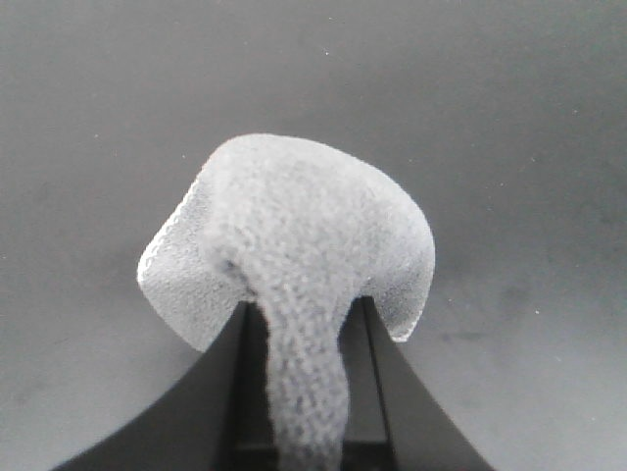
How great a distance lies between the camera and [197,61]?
32.8 centimetres

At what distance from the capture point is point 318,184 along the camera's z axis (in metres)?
0.111

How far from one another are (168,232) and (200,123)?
145 millimetres

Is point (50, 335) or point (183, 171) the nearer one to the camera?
point (50, 335)

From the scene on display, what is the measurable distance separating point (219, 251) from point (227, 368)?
0.023 metres

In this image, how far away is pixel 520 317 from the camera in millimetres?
266

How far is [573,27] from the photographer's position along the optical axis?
32.6cm

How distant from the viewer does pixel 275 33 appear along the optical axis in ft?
1.096

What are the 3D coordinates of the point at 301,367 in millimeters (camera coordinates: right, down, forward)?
(0, 26, 84)

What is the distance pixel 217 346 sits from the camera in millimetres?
97

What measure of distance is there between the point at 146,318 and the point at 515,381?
19.8cm

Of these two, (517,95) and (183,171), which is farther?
(517,95)

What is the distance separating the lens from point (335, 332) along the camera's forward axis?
92 millimetres

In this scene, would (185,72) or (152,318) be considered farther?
(185,72)

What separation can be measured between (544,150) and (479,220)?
2.92 inches

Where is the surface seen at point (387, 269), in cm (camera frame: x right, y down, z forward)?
(2.3, 1.5, 13.1)

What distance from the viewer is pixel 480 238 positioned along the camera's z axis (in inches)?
10.68

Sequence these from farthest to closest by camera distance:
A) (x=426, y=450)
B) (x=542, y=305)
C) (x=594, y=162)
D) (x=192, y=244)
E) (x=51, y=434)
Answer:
(x=594, y=162) → (x=542, y=305) → (x=51, y=434) → (x=192, y=244) → (x=426, y=450)

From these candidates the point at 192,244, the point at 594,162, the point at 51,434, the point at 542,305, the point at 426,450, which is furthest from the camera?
the point at 594,162

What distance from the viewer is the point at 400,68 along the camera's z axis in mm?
318

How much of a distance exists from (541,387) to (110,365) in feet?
0.733

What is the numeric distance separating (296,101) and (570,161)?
175mm

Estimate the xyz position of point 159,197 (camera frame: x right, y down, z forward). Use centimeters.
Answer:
(-8.1, -0.9, 27.2)
